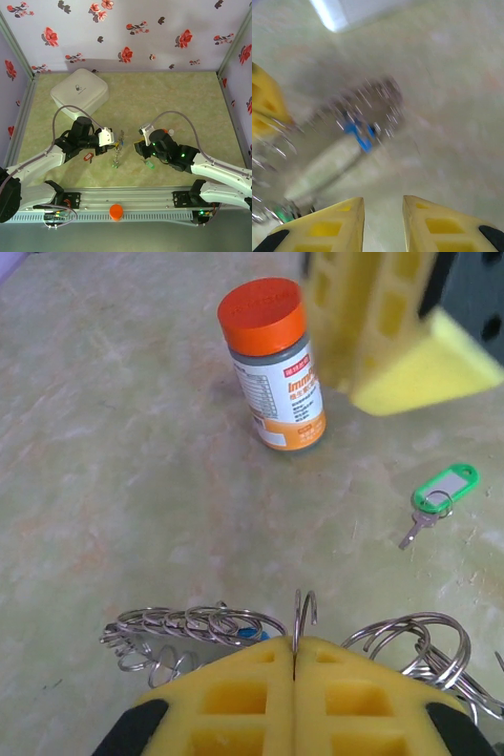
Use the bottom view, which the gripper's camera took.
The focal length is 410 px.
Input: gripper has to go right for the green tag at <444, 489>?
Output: Yes
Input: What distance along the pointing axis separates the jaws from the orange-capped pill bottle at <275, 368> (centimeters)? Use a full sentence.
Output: Along the gripper's pointing direction, the orange-capped pill bottle at <275, 368> lies ahead of the fingertips by 18.5 cm.
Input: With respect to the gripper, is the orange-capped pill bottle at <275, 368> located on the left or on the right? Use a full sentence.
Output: With respect to the fingers, the orange-capped pill bottle at <275, 368> is located on the left.
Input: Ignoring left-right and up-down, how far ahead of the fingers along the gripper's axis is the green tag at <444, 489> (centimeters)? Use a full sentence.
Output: The fingertips would come level with the green tag at <444, 489> after a forward move of 17.0 cm.
